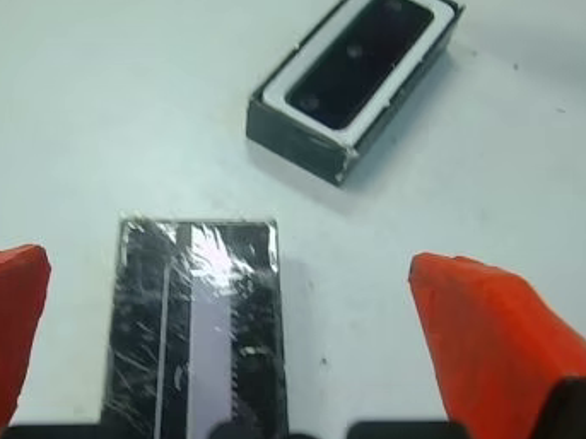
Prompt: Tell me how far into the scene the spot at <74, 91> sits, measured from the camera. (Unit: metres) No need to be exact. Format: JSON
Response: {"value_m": 0.22}

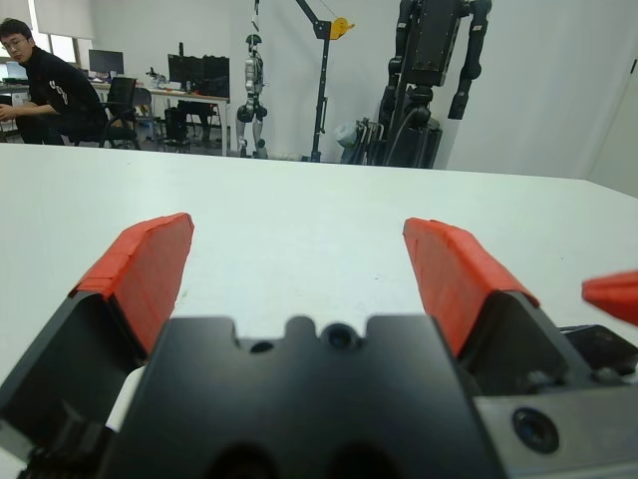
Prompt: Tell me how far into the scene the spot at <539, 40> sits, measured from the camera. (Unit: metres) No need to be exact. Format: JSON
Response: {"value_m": 1.96}

